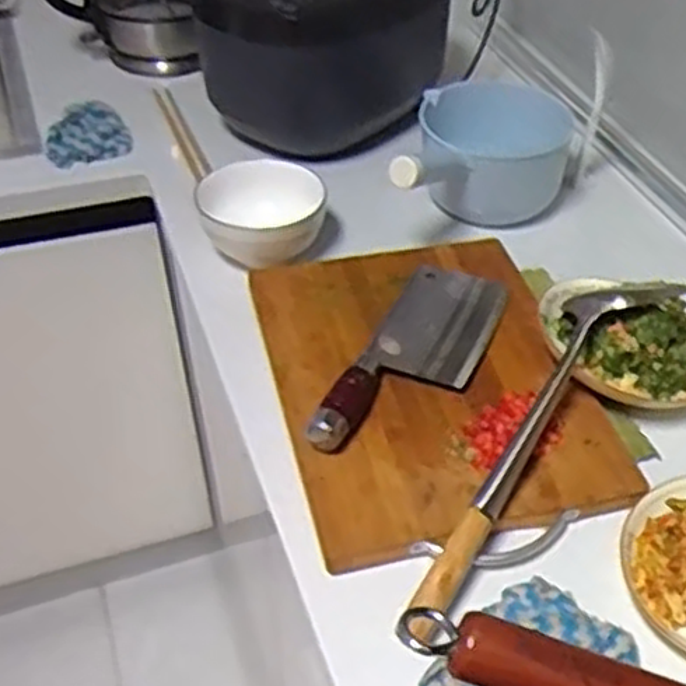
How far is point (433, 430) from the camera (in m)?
0.795
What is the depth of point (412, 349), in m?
0.788
